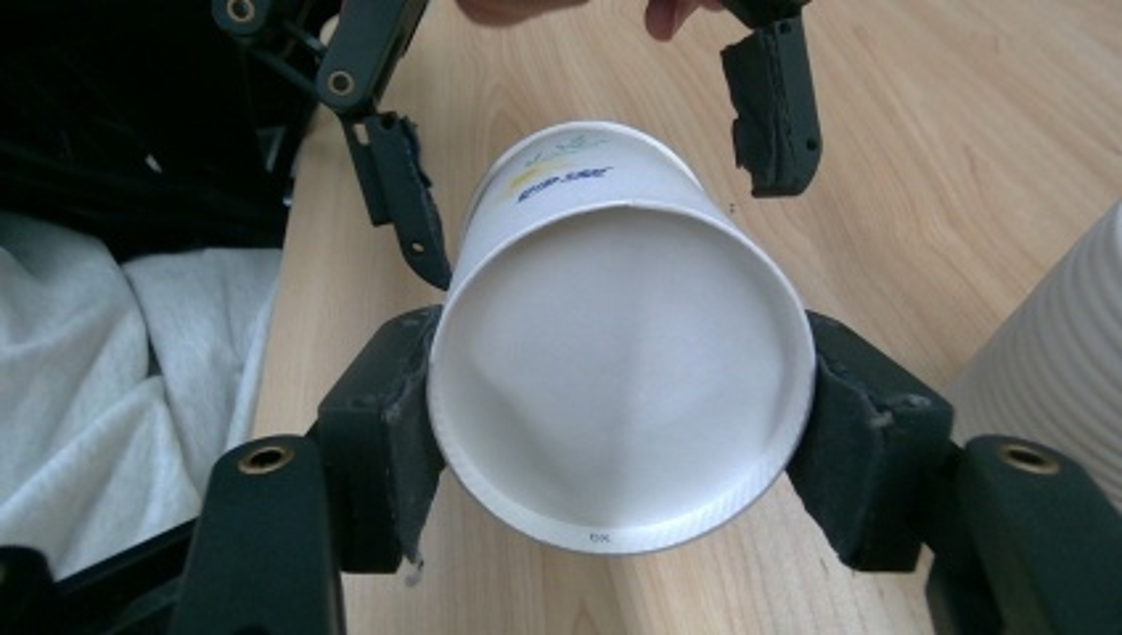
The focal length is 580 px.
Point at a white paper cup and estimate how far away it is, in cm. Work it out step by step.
Location: (620, 371)
Endpoints: (449, 296), (808, 397)
Size in pixels = sqrt((808 - 449)**2 + (397 - 296)**2) = 373 px
Actual size ~ 5.1 cm
Distance from the camera = focal length * actual size / size in pixels = 580 * 5.1 / 373 = 7.9 cm
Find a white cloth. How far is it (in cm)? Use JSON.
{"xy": [133, 339], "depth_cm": 27.2}
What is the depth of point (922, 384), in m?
0.07
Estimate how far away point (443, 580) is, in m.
0.20
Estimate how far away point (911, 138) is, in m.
0.29
